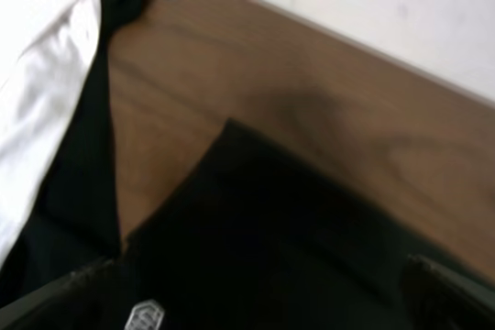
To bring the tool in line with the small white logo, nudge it left.
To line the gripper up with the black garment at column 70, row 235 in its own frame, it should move 10 cm to the left and 3 cm down.
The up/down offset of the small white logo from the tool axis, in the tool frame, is 7 cm down.
